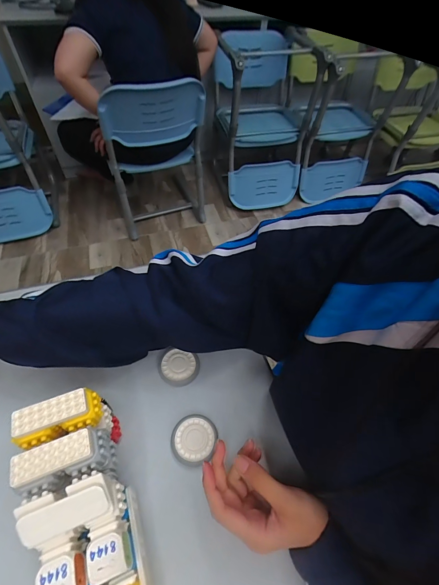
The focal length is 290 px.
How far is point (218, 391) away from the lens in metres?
0.41

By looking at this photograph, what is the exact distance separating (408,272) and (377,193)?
0.07 metres

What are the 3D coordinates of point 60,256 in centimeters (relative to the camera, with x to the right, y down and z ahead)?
(-74.8, -17.2, 135.7)

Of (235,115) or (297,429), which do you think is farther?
(235,115)

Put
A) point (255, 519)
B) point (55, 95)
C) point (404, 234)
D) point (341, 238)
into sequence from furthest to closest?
point (55, 95) > point (255, 519) > point (341, 238) > point (404, 234)

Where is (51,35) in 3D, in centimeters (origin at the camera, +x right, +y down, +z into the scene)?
(-63.5, -97.4, 108.6)

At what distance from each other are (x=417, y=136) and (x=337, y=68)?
54.2cm

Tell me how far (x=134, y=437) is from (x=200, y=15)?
1506 mm

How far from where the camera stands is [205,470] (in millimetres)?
282

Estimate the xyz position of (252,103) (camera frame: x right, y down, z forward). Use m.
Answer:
(0.168, -0.968, 1.475)

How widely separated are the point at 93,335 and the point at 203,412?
18.9cm

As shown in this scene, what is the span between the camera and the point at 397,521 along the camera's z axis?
210mm

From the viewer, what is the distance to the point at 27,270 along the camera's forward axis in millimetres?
1382

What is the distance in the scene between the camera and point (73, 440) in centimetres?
25.8

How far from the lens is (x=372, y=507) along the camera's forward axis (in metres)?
0.22

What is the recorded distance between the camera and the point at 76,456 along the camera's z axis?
9.83 inches

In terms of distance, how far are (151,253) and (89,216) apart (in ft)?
1.19

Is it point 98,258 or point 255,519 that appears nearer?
point 255,519

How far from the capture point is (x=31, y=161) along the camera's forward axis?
1.73 meters

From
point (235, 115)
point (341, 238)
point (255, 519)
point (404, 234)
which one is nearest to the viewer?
point (404, 234)

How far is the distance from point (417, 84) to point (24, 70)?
1765mm

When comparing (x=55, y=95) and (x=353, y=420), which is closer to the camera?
(x=353, y=420)

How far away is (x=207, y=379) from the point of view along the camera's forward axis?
420 millimetres
